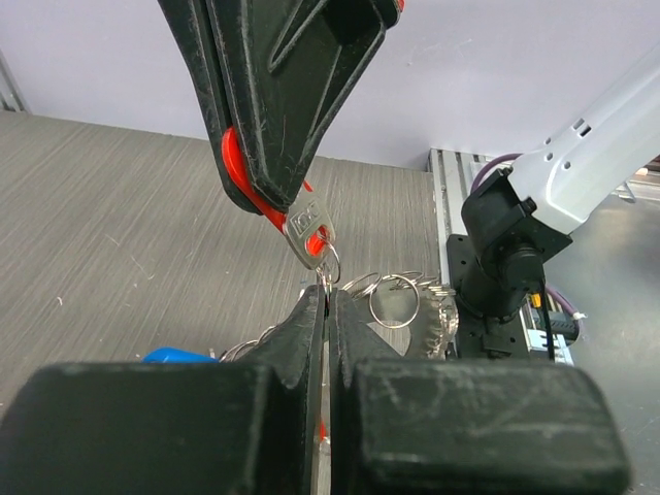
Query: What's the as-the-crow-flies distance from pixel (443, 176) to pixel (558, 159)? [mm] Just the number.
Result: 315
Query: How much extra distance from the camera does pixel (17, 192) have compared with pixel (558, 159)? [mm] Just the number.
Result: 211
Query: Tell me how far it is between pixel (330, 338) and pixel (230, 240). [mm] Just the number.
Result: 414
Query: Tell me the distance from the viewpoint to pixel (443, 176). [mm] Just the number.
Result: 622
